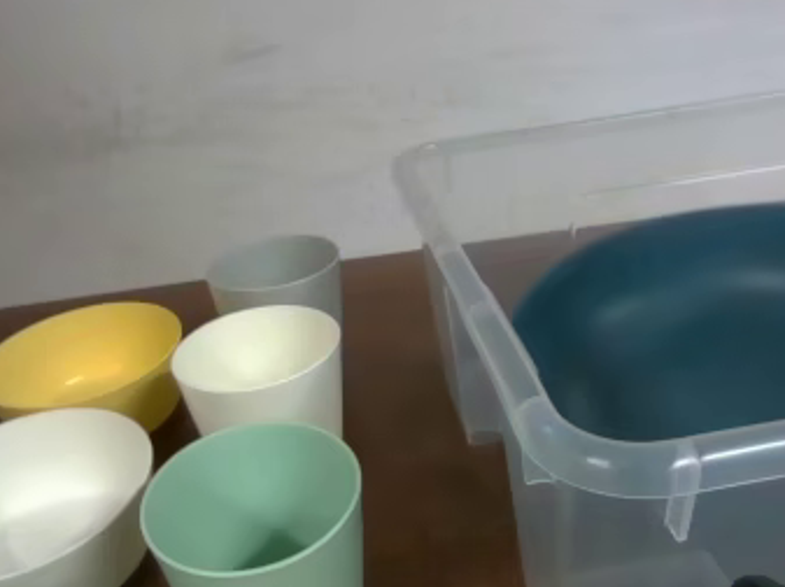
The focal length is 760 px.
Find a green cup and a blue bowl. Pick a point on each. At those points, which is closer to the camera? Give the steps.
Green cup: at (252, 513), depth ≈ 29.6 cm
Blue bowl: at (748, 315), depth ≈ 37.9 cm
Comparison: 29.6 < 37.9
Closer: green cup
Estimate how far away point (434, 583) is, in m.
0.309
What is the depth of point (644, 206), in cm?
41.8
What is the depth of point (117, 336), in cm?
48.2
